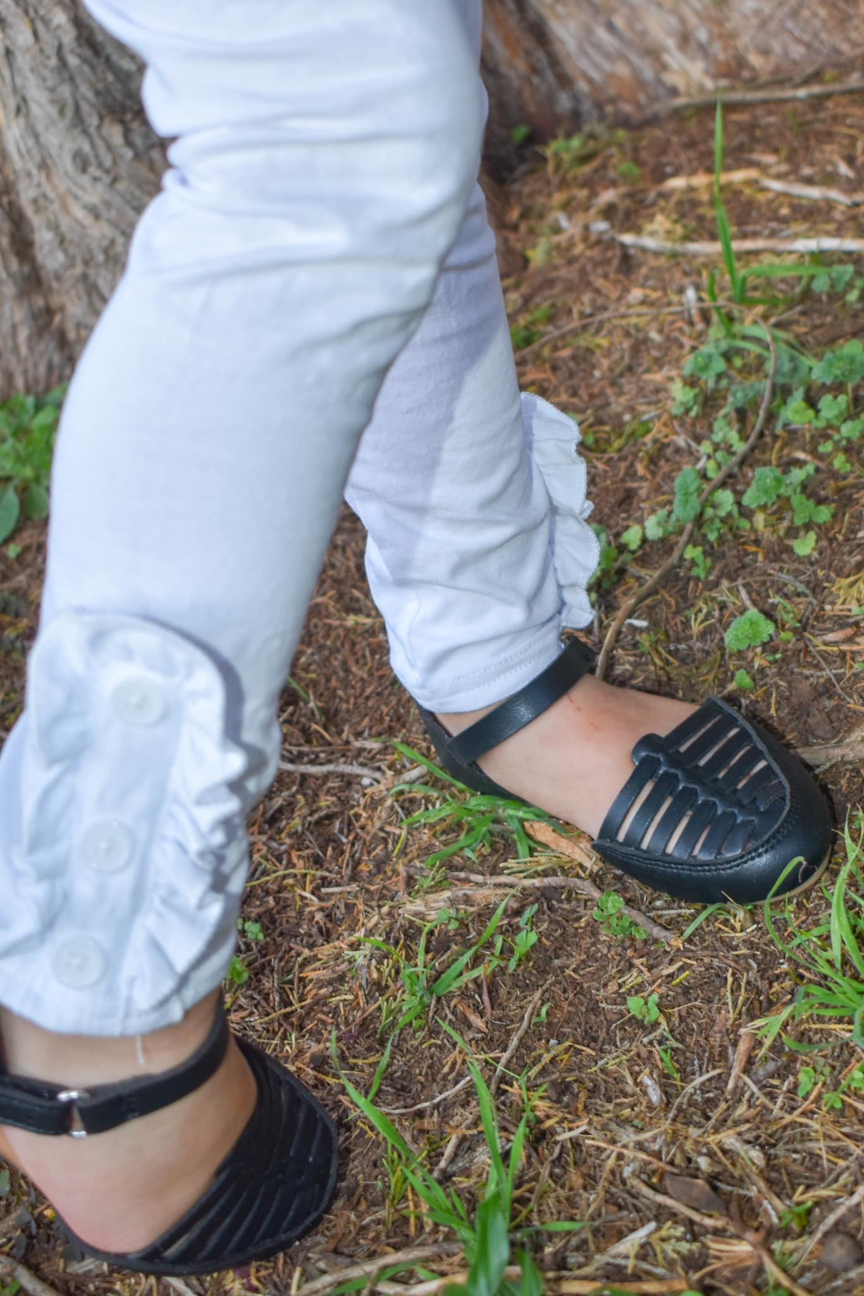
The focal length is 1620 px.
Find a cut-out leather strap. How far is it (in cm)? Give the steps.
Location: (524, 704)
Edge pixels: (456, 759), (591, 651)
Apparent size = √((591 - 456)² + (759 - 651)²) = 173 px
Physical size ≈ 6.6 cm
Distance from the camera = focal length × physical size / apparent size = 1620 × 6.6 / 173 = 61.8 cm
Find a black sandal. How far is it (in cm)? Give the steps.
Location: (680, 795)
Edge pixels: (420, 709), (828, 853)
Apparent size = √((828 - 420)² + (853 - 709)²) = 433 px
Physical size ≈ 16.0 cm
Distance from the camera = focal length × physical size / apparent size = 1620 × 16.0 / 433 = 59.9 cm
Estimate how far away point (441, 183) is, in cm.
42.9
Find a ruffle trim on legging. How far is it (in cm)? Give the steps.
Location: (563, 503)
Edge pixels: (546, 402), (584, 625)
Apparent size = √((584 - 546)² + (625 - 402)²) = 226 px
Physical size ≈ 8.9 cm
Distance from the camera = focal length × physical size / apparent size = 1620 × 8.9 / 226 = 63.8 cm
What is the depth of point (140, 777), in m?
0.441
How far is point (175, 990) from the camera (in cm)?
45.5
